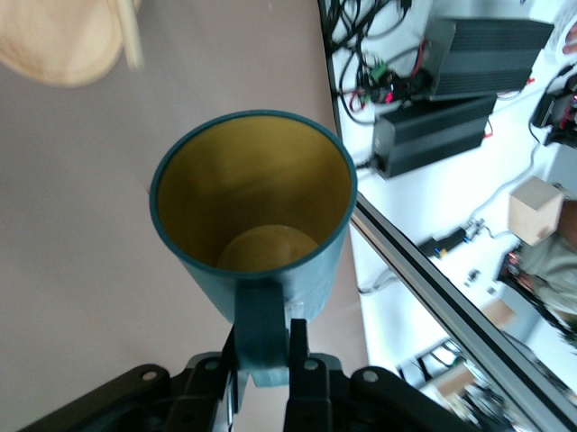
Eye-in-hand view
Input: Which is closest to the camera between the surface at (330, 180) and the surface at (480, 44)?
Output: The surface at (330, 180).
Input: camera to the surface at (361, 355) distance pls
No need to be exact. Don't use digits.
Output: One hundred twenty-nine centimetres.
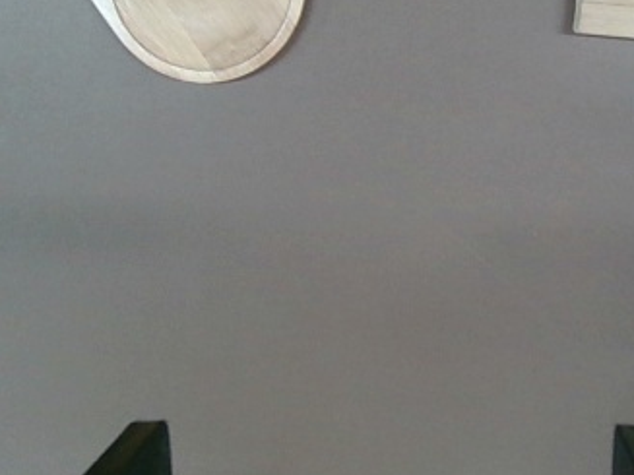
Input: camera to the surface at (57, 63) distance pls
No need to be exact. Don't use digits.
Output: Fifty-four centimetres.
